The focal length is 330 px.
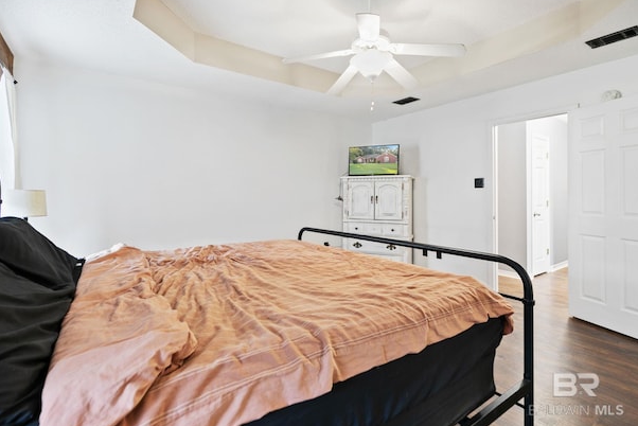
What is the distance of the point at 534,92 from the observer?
11.0 feet

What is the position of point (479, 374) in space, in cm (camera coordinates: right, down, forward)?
(69, 70, 141)

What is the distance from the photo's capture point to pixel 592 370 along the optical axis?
6.81 feet

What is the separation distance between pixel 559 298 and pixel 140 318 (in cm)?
417

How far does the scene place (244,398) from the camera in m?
0.75

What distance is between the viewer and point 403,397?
1.07 metres

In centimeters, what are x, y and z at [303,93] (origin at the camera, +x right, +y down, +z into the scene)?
(-17, -134, 372)

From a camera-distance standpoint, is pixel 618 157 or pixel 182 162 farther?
pixel 182 162

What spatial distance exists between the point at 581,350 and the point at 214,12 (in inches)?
145

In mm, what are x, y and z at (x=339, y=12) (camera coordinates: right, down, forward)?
(154, -1500, 2474)

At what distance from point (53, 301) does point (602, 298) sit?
367 centimetres

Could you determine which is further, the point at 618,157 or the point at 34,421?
the point at 618,157

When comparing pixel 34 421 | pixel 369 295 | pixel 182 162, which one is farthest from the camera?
pixel 182 162

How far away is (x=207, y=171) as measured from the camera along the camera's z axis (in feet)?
12.2

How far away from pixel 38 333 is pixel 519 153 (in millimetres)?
5272

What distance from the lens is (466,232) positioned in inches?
157

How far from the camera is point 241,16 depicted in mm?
2576

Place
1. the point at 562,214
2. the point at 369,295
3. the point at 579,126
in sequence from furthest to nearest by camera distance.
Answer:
1. the point at 562,214
2. the point at 579,126
3. the point at 369,295

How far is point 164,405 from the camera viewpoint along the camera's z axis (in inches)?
26.6

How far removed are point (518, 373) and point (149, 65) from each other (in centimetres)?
368

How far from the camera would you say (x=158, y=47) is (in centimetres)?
259

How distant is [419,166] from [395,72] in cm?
218

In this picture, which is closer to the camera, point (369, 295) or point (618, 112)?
point (369, 295)
